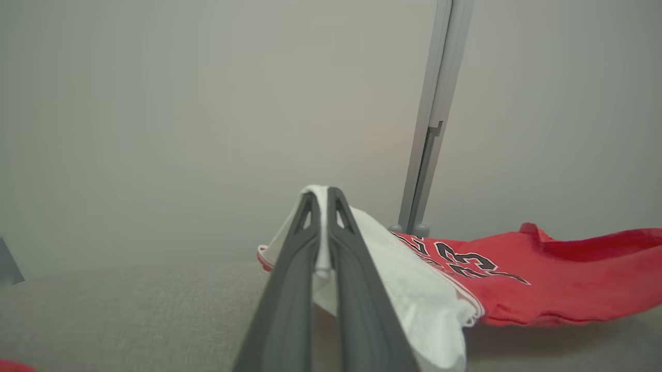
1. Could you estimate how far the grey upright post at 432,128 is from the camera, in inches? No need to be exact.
Around 22 inches
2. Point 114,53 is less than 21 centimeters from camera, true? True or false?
False
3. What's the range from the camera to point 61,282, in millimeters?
Around 281 millimeters
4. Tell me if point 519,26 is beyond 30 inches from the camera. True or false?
False
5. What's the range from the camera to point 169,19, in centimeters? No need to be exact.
Around 43 centimeters
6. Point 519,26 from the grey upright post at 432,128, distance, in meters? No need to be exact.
Around 0.25 meters
